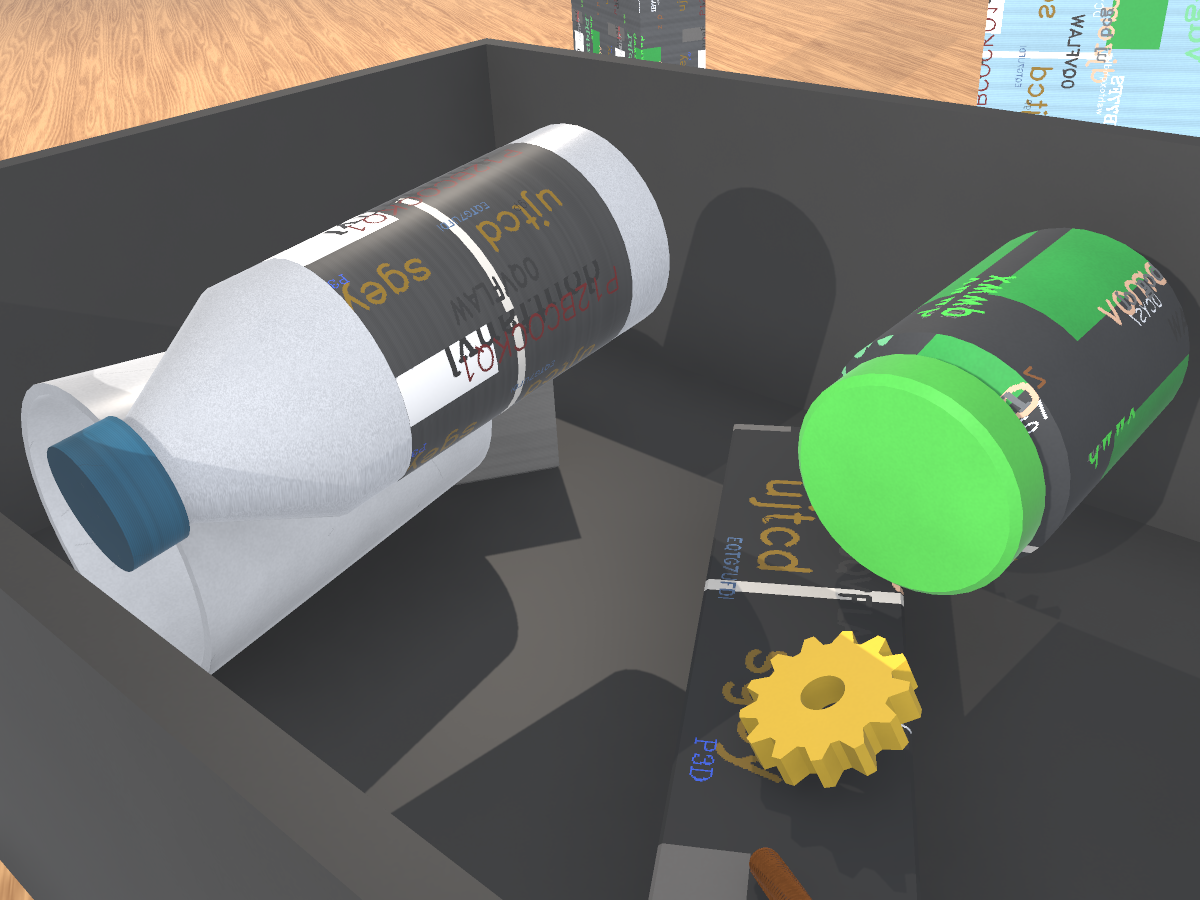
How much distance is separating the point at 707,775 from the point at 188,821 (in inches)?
4.57

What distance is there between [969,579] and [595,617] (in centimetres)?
11.2

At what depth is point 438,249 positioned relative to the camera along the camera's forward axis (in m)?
0.26

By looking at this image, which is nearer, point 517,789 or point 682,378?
point 517,789

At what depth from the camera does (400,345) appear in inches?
9.76

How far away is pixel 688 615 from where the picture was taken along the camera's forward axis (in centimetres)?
33.1

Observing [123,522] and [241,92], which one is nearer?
[123,522]

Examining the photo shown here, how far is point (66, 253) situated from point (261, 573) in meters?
0.15

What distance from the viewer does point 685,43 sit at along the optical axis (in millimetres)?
568

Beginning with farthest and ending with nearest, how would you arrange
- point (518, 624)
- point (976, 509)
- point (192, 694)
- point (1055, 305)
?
point (518, 624), point (1055, 305), point (976, 509), point (192, 694)

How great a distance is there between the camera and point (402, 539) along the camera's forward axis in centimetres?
37.1

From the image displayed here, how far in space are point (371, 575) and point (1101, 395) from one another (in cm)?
21.2

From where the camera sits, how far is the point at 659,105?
0.42 metres

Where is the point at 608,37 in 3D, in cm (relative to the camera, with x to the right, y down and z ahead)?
(0.4, -21.3, 59.4)

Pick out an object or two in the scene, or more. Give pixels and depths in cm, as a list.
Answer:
- bottle [374,346]: 24.5 cm
- gear [838,729]: 22.0 cm

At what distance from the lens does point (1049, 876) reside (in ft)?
0.81

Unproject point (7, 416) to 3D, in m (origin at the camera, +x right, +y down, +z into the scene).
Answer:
(-0.188, -0.011, 0.365)

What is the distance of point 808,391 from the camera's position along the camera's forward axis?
1.401ft
